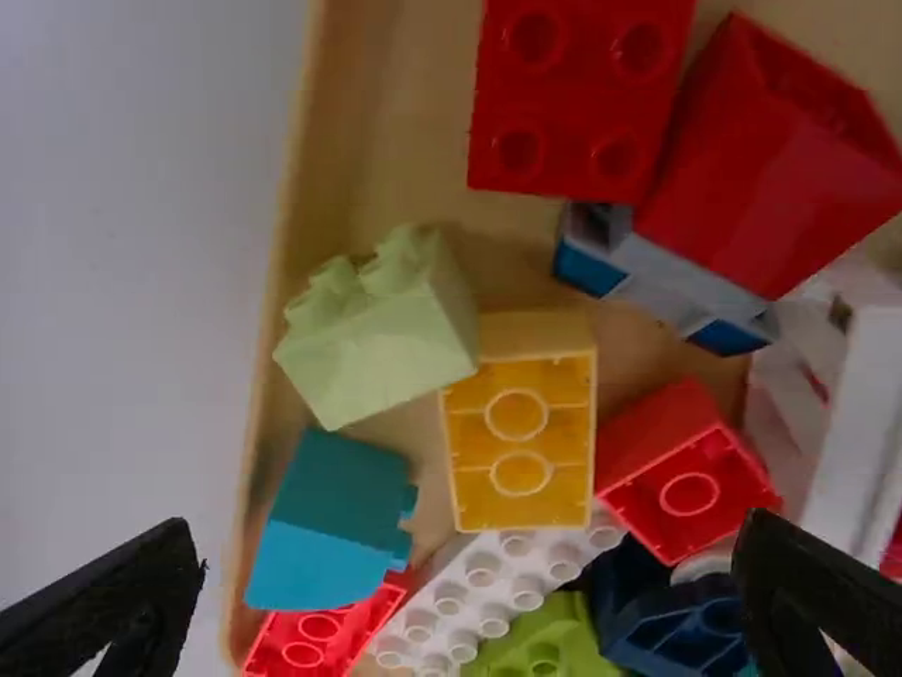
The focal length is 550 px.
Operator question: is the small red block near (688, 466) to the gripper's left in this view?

Nope

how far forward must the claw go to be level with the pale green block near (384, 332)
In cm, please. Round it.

2 cm from the fingertips.

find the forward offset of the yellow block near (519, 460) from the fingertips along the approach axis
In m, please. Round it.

Around 0.03 m to go.

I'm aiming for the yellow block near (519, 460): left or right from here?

Confirmed: right.

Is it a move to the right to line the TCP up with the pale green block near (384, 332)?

Nope

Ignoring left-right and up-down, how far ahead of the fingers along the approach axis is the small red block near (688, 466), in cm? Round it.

That'd be 3 cm.

